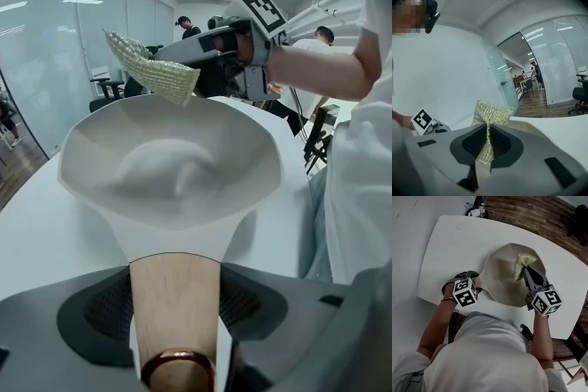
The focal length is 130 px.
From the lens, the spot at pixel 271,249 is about 8.0 in away.
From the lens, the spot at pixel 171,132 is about 11.3 in away.
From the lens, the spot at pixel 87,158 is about 6.7 in away.
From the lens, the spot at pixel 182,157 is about 10.6 in away.
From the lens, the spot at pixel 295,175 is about 13.0 in away.
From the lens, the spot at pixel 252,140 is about 9.0 in away.
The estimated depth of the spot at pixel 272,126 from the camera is 19.8 in.
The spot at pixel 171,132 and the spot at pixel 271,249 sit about 12.0 in from each other.
